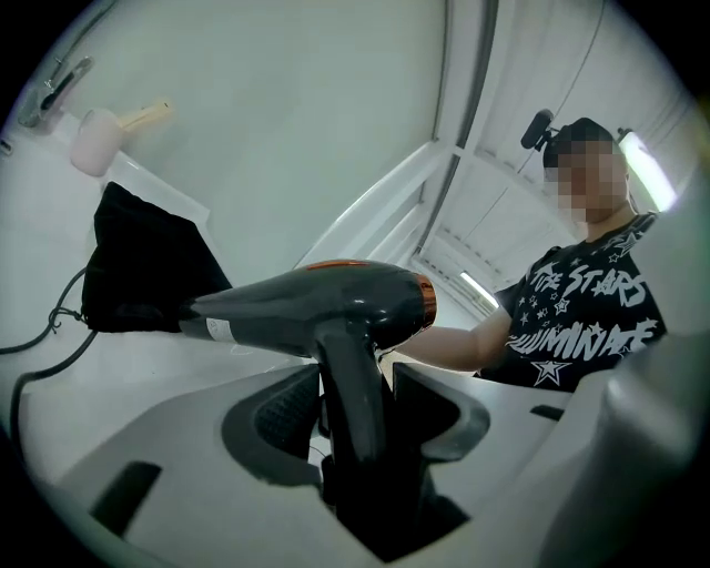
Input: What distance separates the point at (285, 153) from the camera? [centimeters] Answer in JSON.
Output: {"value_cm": 55.0}
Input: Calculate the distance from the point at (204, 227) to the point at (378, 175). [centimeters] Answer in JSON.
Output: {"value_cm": 121.6}
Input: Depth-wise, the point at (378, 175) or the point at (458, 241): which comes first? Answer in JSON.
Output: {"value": "point at (378, 175)"}
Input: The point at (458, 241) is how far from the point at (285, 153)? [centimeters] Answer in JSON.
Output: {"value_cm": 316.2}
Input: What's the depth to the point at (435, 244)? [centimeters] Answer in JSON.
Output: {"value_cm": 327.3}
